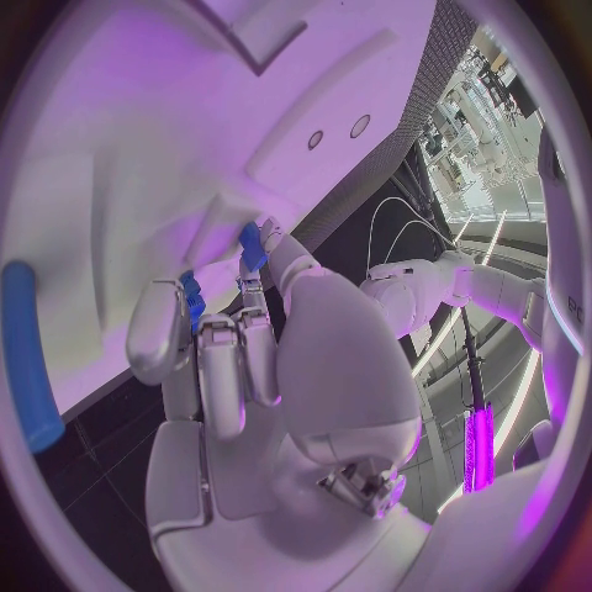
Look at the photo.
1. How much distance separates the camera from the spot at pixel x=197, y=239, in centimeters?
Around 9.9 centimeters.
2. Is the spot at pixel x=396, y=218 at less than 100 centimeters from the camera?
yes
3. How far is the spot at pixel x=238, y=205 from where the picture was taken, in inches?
The spot at pixel x=238, y=205 sits about 4.0 inches away.
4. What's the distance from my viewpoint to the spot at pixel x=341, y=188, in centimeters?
About 23.6 centimeters from the camera.
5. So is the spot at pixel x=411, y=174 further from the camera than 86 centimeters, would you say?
no
